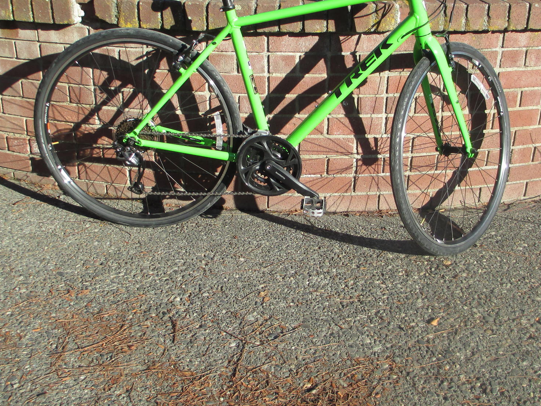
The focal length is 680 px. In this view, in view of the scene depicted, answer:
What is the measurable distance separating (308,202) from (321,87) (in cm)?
55

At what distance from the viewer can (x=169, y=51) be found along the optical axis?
2.94 m

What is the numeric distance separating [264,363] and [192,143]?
1144 millimetres

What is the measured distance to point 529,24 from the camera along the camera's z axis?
296cm

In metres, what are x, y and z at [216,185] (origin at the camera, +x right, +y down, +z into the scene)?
(-0.24, -0.08, 3.03)

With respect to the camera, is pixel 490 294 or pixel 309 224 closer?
pixel 490 294

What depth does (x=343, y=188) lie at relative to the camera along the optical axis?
10.6 feet

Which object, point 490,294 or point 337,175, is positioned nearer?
point 490,294

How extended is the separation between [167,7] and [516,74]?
1630mm

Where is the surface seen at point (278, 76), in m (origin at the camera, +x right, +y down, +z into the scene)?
(0.04, -0.57, 3.04)

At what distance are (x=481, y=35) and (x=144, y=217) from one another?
5.69 ft

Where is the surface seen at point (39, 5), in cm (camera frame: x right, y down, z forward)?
(-104, -89, 307)

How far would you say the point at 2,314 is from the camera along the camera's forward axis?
8.24 feet

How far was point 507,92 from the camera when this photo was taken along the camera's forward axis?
3134mm

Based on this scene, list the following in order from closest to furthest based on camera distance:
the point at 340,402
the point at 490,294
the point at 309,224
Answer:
the point at 340,402 → the point at 490,294 → the point at 309,224

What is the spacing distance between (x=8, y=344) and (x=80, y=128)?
127cm

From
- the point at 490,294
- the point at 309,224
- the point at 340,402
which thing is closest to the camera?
the point at 340,402

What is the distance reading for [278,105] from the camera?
3.10m

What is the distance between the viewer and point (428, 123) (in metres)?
3.15

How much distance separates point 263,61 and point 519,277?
56.8 inches

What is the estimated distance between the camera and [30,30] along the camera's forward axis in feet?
10.5

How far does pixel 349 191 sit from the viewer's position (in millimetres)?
3253
